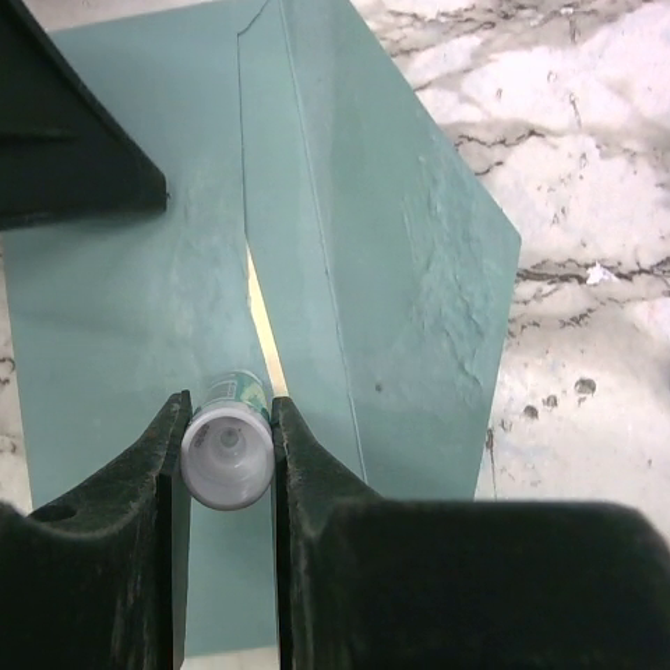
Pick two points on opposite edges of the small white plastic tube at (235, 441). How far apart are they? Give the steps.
Physical span ~ 1.8 cm
Opposite edges: (182, 441), (272, 441)
Span in the image = 272 - 182 = 90 px
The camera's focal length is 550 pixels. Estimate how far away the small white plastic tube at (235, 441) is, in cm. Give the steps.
Distance = focal length * physical span / span in the image = 550 * 1.8 / 90 = 11.0 cm
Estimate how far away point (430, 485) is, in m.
0.173
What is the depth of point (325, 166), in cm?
18.7
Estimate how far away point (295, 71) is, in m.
0.191
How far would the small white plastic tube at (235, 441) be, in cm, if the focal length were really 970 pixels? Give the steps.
Distance = focal length * physical span / span in the image = 970 * 1.8 / 90 = 19.4 cm
